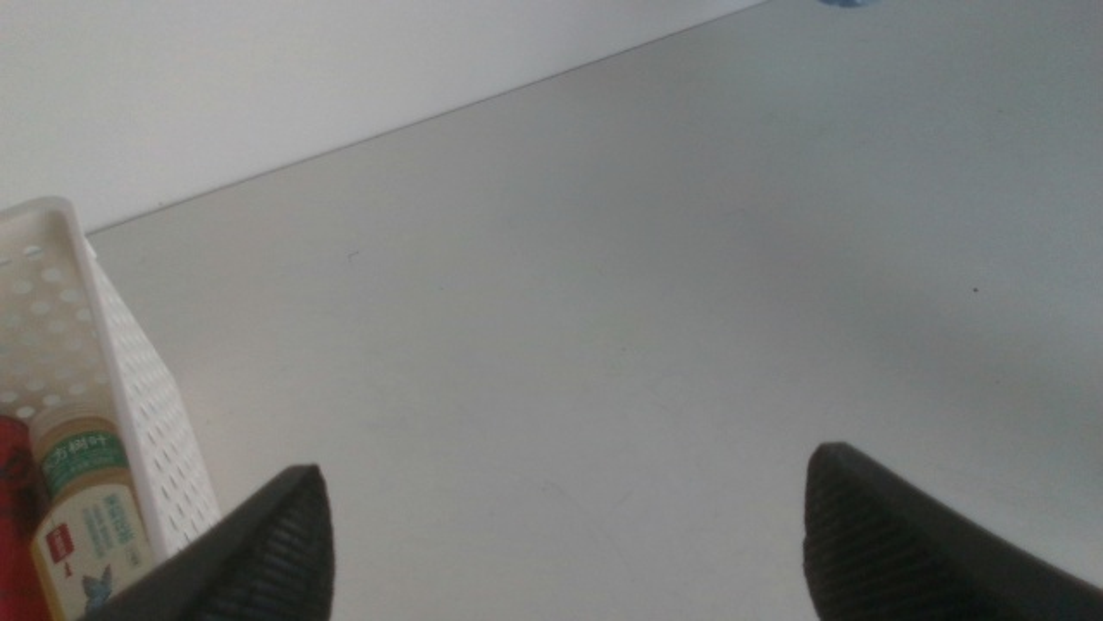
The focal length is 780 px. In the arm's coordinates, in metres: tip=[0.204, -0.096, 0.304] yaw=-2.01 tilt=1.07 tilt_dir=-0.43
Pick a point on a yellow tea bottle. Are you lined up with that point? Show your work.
Yellow tea bottle: pixel (87, 520)
Where the gripper would land if lowered vertically: below the image
Gap right in the image ≈ -0.235 m
Gap up in the image ≈ 0.116 m
Image right, in the arm's axes = (cos(yaw), sin(yaw)) = (cos(-2.01), sin(-2.01)) = (-0.425, -0.905)
Image up, in the arm's axes = (-sin(yaw), cos(yaw)) = (0.905, -0.425)
Move = gap right * image right + gap up * image up = -0.235 * (-0.425, -0.905) + 0.116 * (0.905, -0.425) = (0.205, 0.163) m
Goal = tip + move = (0.204, -0.096) + (0.205, 0.163) = (0.409, 0.067) m
Distance to move = sqrt(0.205^2 + 0.163^2) = 0.262 m
Lined up (within 0.02 m)? 0.262 >= 0.02, so no
